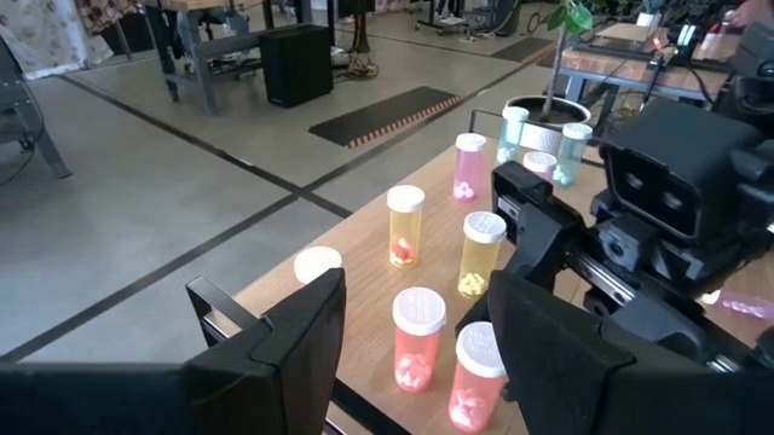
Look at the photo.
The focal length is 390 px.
On the screen, to get to the yellow bottle @ (485, 224), which vertical direction does the pink translucent medicine bottle @ (417, 303) need to take?

up

Tell me: which way should the gripper move sideways to avoid the yellow bottle @ (485, 224), left or right?

left

